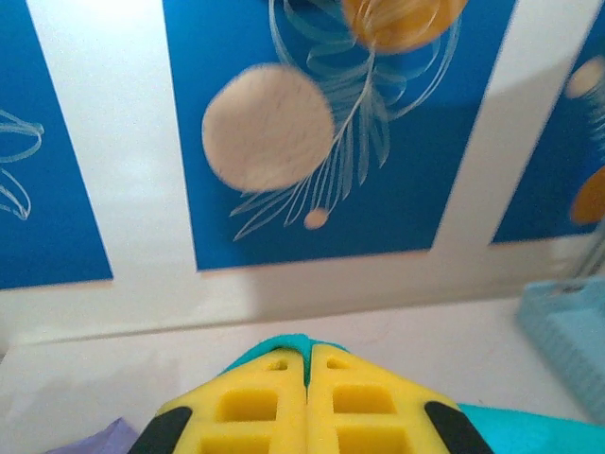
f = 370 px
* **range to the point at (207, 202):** 524 mm.
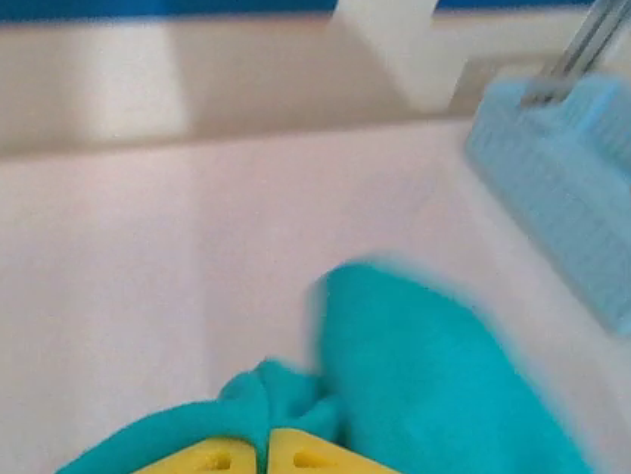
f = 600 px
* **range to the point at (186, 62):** 549 mm.
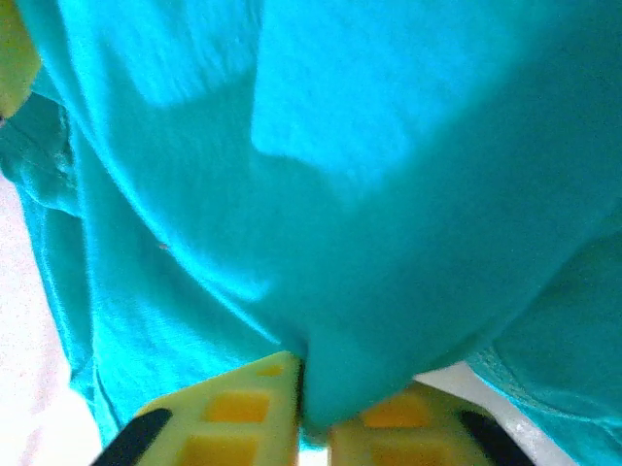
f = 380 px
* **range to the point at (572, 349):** 88 mm.
